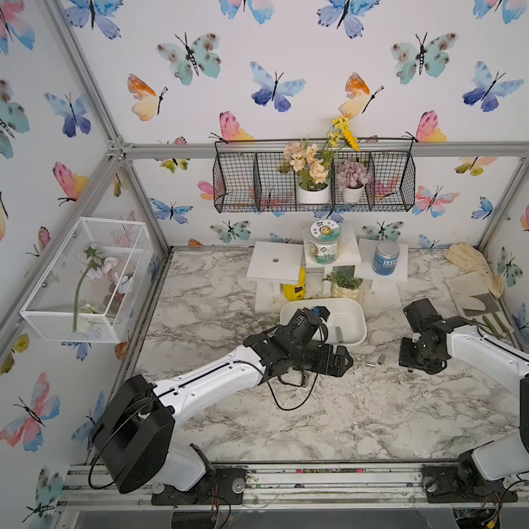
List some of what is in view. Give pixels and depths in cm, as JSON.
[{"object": "aluminium base rail", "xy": [403, 481], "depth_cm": 76.7}, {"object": "grey patterned work glove", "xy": [471, 292], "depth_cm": 110.7}, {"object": "yellow bottle", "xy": [297, 292], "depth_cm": 102.7}, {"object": "green lidded jar", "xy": [324, 234], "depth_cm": 83.1}, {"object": "beige flowers white pot", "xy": [311, 186], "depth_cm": 95.1}, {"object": "blue can", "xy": [387, 252], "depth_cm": 89.9}]
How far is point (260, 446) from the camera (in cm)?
81.2
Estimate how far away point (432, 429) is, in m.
0.836
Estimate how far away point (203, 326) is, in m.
1.030
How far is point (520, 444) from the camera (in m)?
0.493
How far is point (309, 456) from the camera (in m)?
0.799
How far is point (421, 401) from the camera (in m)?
0.882
